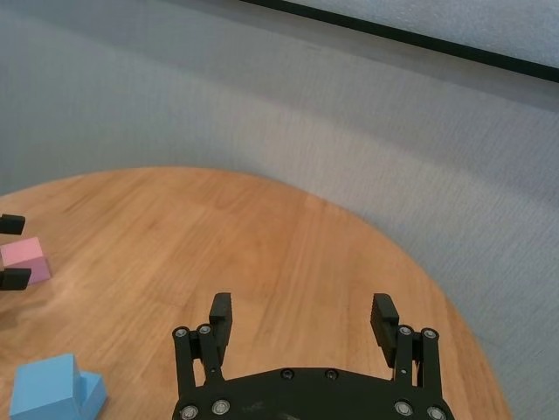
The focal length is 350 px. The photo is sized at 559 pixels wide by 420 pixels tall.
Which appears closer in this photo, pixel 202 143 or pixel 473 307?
pixel 473 307

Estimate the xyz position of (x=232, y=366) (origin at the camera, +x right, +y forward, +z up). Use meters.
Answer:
(-0.040, 0.293, -0.131)

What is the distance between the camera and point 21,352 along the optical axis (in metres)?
0.272

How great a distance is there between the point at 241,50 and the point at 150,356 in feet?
1.348

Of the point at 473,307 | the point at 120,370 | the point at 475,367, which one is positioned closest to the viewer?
the point at 120,370

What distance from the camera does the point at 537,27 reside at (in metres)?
0.316

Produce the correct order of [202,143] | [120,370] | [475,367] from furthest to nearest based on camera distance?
[202,143] > [475,367] > [120,370]

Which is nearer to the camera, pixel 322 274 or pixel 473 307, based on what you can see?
pixel 322 274

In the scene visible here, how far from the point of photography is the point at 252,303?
0.351 m

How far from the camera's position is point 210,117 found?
0.574 meters

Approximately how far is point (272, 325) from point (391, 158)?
27.0 centimetres

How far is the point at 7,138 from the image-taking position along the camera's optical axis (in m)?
0.940

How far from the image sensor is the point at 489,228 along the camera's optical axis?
437mm

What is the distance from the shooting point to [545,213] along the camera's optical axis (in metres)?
0.399

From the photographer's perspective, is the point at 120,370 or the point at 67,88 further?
the point at 67,88

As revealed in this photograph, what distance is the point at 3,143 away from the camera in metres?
0.963

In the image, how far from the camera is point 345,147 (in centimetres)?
48.4

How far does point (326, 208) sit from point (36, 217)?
14.72 inches

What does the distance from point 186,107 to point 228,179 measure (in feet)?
0.524

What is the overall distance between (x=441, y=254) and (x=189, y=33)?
49.5 cm

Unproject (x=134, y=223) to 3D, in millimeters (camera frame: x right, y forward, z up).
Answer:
(-176, 419, -14)

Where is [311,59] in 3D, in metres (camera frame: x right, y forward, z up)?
(0.042, 0.451, 0.199)

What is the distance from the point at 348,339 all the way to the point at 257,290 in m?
0.104
